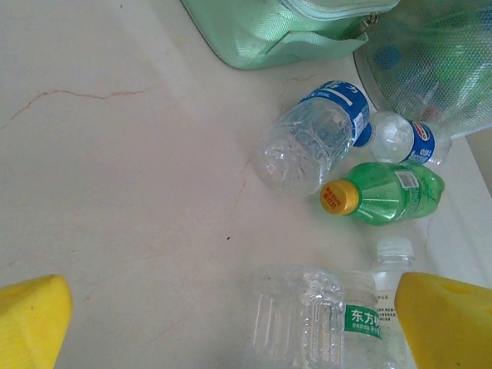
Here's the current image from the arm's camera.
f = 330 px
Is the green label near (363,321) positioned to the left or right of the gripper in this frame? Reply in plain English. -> With respect to the fingers, the green label near (363,321) is located on the right.
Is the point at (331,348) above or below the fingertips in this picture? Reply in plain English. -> The point at (331,348) appears below the fingertips in the picture.
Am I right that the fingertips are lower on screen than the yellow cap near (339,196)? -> Yes.
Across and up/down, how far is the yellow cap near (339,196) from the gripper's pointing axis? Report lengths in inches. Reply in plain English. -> The alignment correction needed for the yellow cap near (339,196) in gripper coordinates is 3.6 inches to the right and 2.6 inches down.
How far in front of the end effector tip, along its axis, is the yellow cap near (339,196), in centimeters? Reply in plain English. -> Depth-wise, along the approach, the yellow cap near (339,196) lies in front of the fingers by 16.7 centimeters.
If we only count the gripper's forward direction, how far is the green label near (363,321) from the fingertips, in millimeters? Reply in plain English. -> Depth-wise, along the approach, the green label near (363,321) lies in front of the fingers by 94 millimeters.
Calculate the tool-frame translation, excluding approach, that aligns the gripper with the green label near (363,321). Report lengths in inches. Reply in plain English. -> Aligning the claw with the green label near (363,321) in the gripper frame takes 3.8 inches to the right and 5.0 inches down.
